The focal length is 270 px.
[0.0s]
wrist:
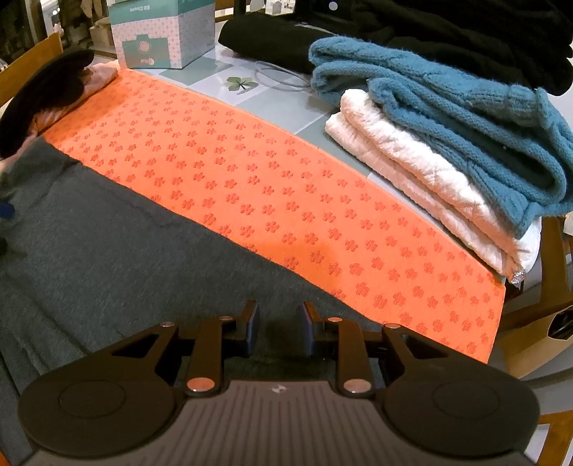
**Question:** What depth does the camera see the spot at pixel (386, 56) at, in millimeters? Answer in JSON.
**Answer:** {"result_mm": 199}

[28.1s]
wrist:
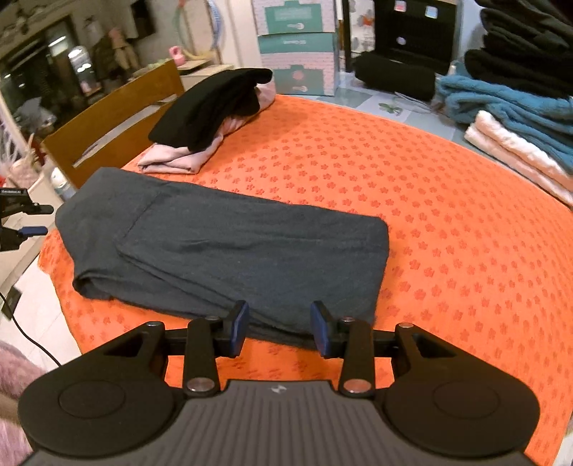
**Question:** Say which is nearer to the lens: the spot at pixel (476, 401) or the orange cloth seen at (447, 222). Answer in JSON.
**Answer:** {"result": "spot at pixel (476, 401)"}

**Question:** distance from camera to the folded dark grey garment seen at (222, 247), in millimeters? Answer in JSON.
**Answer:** {"result_mm": 282}

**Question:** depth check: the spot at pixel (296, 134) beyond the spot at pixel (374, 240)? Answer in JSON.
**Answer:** {"result": true}

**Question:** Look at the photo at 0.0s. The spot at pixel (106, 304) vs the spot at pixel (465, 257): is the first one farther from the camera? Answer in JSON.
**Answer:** {"result": false}

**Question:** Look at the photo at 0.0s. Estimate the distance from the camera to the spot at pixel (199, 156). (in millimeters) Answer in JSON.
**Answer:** {"result_mm": 261}

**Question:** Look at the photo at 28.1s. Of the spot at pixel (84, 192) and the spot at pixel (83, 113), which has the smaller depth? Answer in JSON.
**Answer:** {"result": "spot at pixel (84, 192)"}

